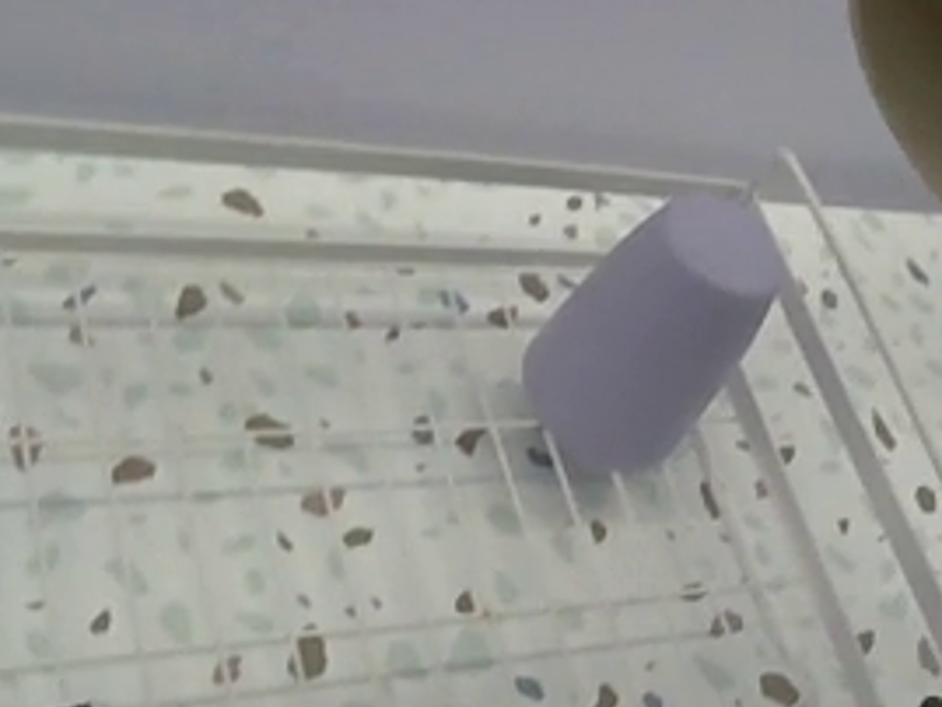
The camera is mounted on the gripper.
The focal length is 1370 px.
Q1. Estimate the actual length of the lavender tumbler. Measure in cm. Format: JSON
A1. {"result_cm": 12.6}

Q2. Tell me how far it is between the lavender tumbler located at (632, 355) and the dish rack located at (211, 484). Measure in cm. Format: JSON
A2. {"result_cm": 17.5}

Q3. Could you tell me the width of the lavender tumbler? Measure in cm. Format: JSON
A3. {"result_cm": 6.9}

